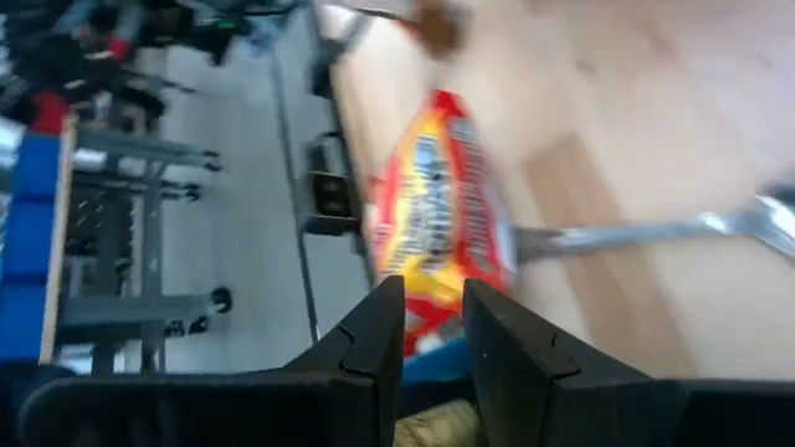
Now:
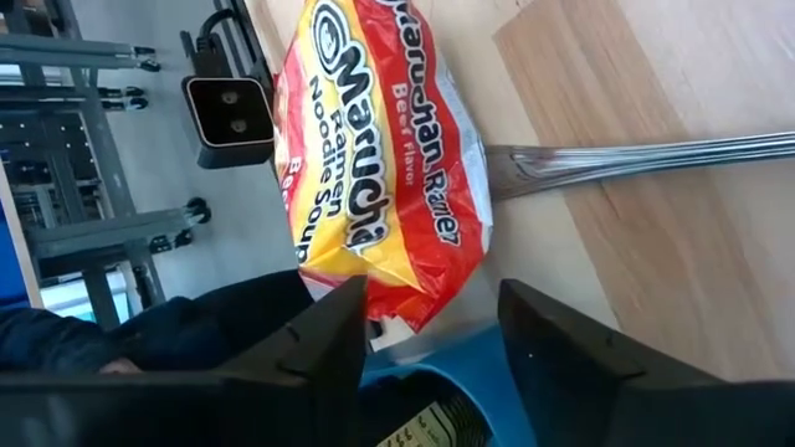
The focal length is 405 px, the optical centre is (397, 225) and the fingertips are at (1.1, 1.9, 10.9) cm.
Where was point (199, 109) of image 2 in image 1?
[315, 191]
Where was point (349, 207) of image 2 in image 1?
[427, 249]
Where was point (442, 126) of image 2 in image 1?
[486, 210]
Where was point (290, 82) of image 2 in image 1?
[389, 177]
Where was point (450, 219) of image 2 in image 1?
[488, 264]
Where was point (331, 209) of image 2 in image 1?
[413, 250]
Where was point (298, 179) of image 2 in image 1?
[389, 235]
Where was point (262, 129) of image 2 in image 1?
[349, 211]
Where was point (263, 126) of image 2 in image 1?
[350, 209]
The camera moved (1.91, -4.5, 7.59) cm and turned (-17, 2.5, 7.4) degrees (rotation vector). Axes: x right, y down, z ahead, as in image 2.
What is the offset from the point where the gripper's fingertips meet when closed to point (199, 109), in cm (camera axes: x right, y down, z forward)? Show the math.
In image 1: (315, 191)
Lens distortion: small
With the camera's turn undone = (315, 191) rotated by (17, -2.5, -7.4) degrees = (278, 76)
Disparity in x = 278 − 199 = 79 px
Pixels from centre = 278 − 397 = -119 px
Depth = (focal length × move right − pixels from centre × move ahead) ÷ disparity = (405 × 1.91 − (-119) × 7.59) ÷ 79 = (773.55 − (-903.21)) ÷ 79 = 1676.76 ÷ 79 = 21.2 cm
Right of the camera = (x − centre x) × depth ÷ focal length = (199 − 397) × 21.2 ÷ 405 = -10.4 cm
Down from the camera = (y − centre y) × depth ÷ focal length = (109 − 225) × 21.2 ÷ 405 = -6.1 cm
From the fingertips = (right, down, depth) − fingertips = (-10.4, -6.1, 21.2) − (1.1, 1.9, 10.9) = (-11.5, -8.0, 10.3) cm
Would the fingertips close on that exact spot? no
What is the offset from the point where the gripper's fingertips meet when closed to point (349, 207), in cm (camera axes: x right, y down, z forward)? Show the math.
In image 1: (427, 249)
Lens distortion: small
With the camera's turn undone = (427, 249) rotated by (17, -2.5, -7.4) degrees = (405, 124)
Disparity in y = 124 − 207 = -83 px
Pixels from centre = 124 − 225 = -101 px
Depth = (focal length × move down − pixels from centre × move ahead) ÷ disparity = (405 × (-4.5) − (-101) × 7.59) ÷ (-83) = (-1822.5 − (-766.59)) ÷ (-83) = -1055.91 ÷ (-83) = 12.7 cm
Right of the camera = (x − centre x) × depth ÷ focal length = (349 − 397) × 12.7 ÷ 405 = -1.5 cm
Down from the camera = (y − centre y) × depth ÷ focal length = (207 − 225) × 12.7 ÷ 405 = -0.6 cm
From the fingertips = (right, down, depth) − fingertips = (-1.5, -0.6, 12.7) − (1.1, 1.9, 10.9) = (-2.6, -2.5, 1.8) cm
Would the fingertips close on that exact spot? no
